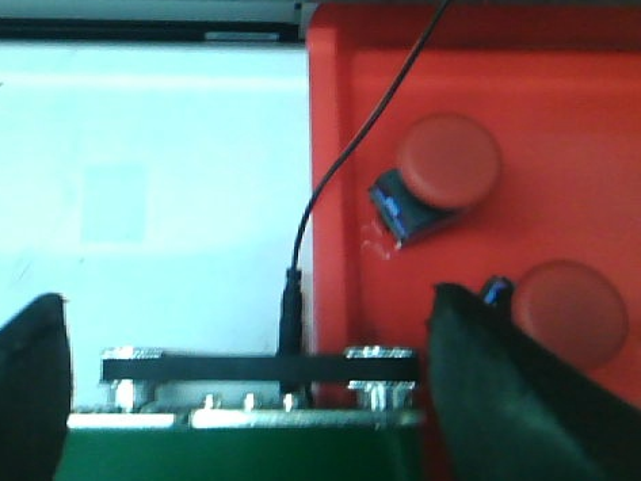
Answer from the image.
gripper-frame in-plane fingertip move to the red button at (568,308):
Right by 10 centimetres, down by 6 centimetres.
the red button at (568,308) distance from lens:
23 centimetres.
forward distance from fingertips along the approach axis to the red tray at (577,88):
23 centimetres.
